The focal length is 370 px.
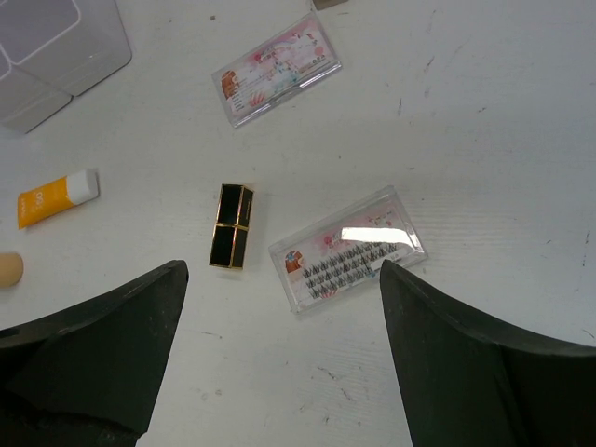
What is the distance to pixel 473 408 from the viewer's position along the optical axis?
7.3 cm

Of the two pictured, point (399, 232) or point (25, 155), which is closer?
point (399, 232)

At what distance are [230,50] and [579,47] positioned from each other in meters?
0.302

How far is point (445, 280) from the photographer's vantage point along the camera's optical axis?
27.7 cm

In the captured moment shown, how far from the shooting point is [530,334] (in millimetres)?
78

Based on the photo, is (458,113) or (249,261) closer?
(458,113)

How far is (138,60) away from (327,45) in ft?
0.747

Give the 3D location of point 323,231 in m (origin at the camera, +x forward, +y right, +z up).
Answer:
(0.313, 0.022, -0.002)

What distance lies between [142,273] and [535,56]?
39.7 cm

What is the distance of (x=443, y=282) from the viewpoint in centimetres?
27.7

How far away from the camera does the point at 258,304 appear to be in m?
0.324

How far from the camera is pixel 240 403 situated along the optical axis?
1.038 ft

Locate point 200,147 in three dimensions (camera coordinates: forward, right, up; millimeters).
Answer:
(367, -98, 82)

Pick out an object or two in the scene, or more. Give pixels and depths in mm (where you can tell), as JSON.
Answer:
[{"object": "clear pinkish packet", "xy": [346, 248]}, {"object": "black-gold lipstick", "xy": [231, 238], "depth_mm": 317}]

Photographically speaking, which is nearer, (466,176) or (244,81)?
(466,176)

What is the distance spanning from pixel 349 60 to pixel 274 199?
143 mm

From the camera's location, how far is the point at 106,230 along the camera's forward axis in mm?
392

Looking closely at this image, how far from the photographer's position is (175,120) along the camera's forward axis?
383 millimetres
